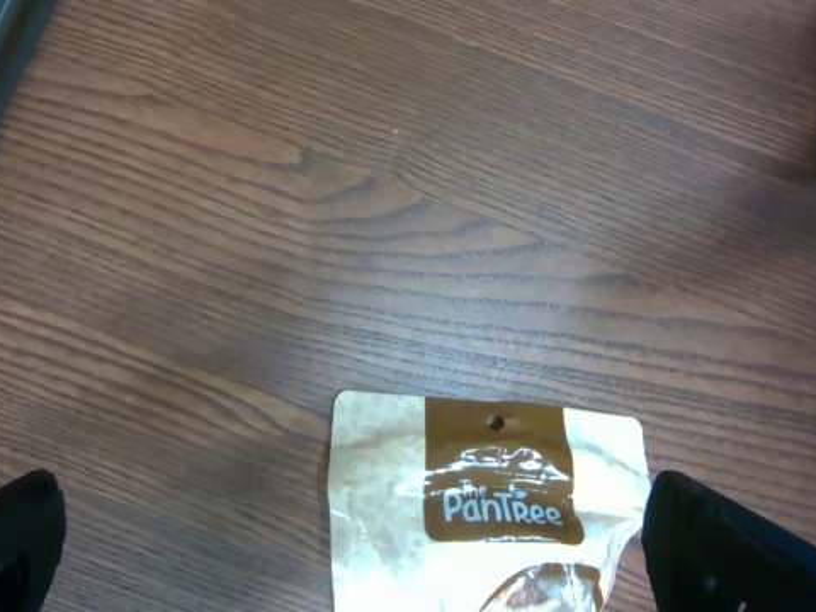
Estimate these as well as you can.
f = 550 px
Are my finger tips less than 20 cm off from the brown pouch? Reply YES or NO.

YES

